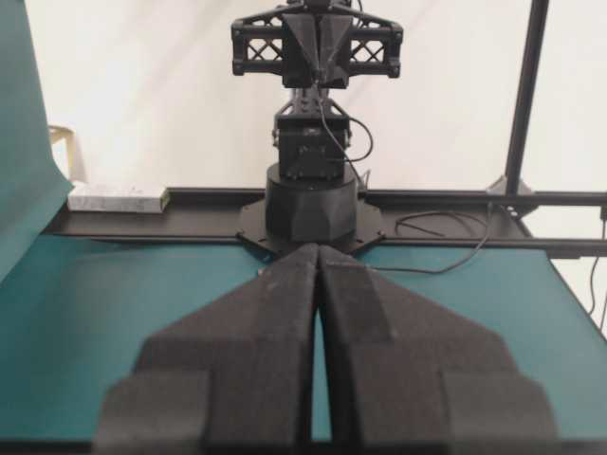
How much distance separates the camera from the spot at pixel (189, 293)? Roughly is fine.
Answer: 0.7 m
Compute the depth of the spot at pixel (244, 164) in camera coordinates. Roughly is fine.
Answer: 1.3 m
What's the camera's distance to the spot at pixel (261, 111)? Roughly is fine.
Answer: 1.3 m
